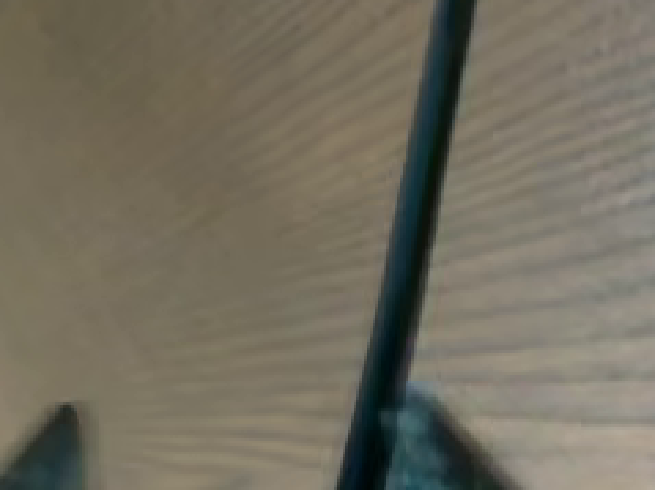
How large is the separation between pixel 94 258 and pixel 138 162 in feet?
0.21

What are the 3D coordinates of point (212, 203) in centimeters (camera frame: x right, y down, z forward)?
(-3.2, -1.2, 24.4)

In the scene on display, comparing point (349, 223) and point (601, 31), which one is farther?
point (349, 223)

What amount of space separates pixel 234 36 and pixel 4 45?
0.380 ft

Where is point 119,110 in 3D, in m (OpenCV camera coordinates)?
(-0.061, -0.039, 0.251)

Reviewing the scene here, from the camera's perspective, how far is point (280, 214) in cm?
22.5

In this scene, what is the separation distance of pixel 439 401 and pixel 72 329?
189 mm

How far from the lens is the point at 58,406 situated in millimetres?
419

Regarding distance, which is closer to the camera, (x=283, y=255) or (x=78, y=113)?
(x=283, y=255)

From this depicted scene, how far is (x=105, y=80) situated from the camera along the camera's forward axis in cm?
24.8

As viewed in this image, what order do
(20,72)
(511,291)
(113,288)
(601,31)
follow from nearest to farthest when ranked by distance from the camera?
(601,31) < (511,291) < (20,72) < (113,288)

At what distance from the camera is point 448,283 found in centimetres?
19.8

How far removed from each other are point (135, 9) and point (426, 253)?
9.7 centimetres

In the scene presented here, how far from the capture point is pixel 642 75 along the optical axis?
0.471 feet

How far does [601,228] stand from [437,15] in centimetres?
4.8

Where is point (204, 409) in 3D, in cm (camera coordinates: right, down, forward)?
(-4.4, 5.6, 31.1)

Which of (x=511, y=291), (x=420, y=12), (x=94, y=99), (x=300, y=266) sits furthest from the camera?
(x=94, y=99)

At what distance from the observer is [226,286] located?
259 millimetres

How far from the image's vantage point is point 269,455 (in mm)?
295

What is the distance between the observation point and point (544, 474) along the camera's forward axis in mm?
209

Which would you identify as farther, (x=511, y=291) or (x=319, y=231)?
(x=319, y=231)

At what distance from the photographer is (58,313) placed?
36.1cm

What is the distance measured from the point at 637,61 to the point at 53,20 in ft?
0.56
